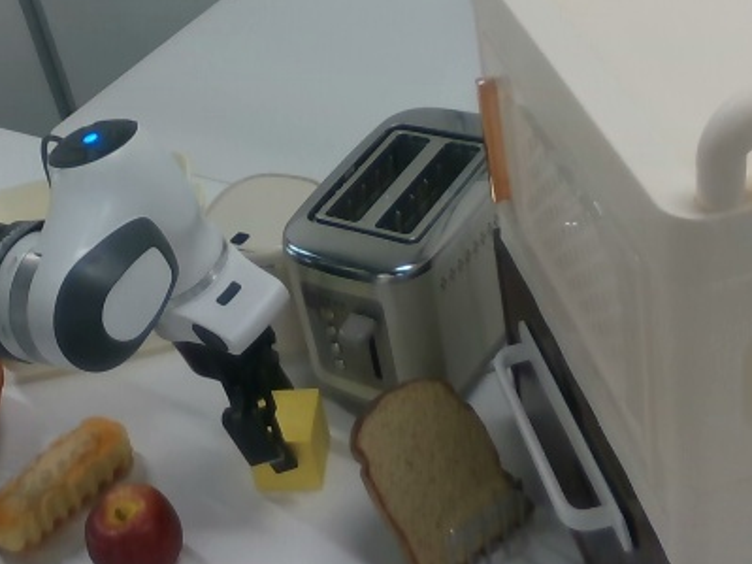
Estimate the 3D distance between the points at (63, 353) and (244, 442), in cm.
21.3
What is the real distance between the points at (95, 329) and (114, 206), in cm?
8.6
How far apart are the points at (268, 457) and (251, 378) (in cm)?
6.5
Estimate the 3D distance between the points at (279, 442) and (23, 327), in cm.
26.8
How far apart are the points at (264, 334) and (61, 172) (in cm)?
23.3
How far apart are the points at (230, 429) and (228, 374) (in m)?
0.043
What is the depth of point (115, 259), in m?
0.776
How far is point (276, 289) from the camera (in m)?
0.850
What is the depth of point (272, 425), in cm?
94.1
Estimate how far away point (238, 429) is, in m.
0.908
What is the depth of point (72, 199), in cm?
78.9
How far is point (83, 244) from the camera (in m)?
0.777
